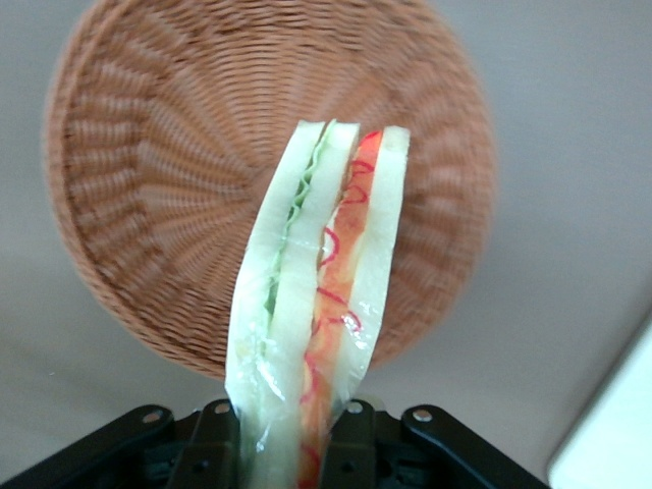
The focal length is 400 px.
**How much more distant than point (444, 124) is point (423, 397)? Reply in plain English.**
It's 0.105 metres farther away.

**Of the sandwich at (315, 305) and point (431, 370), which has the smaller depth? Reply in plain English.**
The sandwich at (315, 305), it seems.

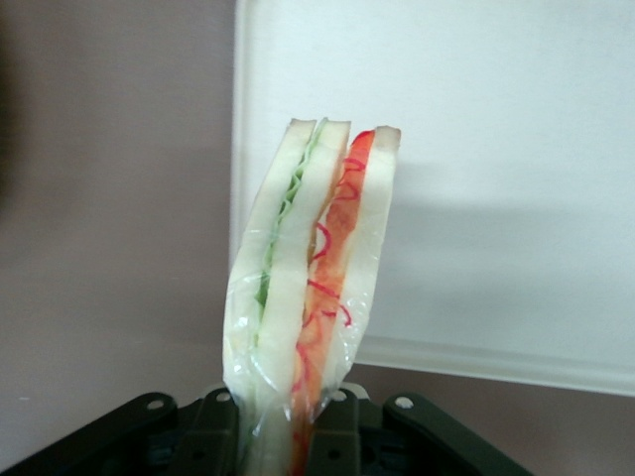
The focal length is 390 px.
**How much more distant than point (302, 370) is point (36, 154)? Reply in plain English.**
It's 0.171 metres farther away.

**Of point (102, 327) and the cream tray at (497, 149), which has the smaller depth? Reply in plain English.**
The cream tray at (497, 149), it seems.

